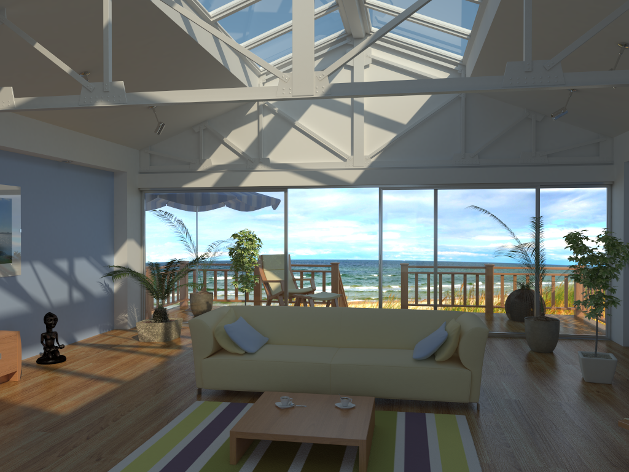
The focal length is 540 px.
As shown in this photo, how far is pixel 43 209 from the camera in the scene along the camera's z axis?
6.17m

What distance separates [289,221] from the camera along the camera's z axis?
14003 mm

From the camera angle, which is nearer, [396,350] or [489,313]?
[396,350]

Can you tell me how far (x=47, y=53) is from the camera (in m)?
3.79

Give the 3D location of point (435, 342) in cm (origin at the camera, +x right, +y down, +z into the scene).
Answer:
(95, 83, 427)

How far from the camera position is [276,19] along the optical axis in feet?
20.6

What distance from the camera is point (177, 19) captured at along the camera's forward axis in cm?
493

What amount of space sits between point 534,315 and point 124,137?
19.2ft

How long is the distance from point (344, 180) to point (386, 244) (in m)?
1.04

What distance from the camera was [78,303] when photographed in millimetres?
6825

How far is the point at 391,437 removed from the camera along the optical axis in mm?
3606

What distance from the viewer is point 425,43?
7021mm

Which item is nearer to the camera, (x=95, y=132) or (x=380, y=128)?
(x=95, y=132)

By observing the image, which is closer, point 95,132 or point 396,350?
point 396,350

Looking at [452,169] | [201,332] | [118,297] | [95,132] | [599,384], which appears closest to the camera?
[201,332]

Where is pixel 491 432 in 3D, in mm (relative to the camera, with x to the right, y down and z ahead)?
(1209, 1348, 3729)

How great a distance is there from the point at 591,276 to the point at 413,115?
3308 millimetres

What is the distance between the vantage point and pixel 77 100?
3.77 m

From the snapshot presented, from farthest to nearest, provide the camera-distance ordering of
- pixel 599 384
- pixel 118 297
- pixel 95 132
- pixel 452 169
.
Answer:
1. pixel 118 297
2. pixel 452 169
3. pixel 95 132
4. pixel 599 384

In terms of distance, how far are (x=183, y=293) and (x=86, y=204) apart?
6.10 feet

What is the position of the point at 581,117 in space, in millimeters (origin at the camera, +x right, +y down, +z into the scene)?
(3205, -1420, 6542)

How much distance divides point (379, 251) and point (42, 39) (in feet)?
15.2

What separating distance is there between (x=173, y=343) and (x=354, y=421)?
3859 mm
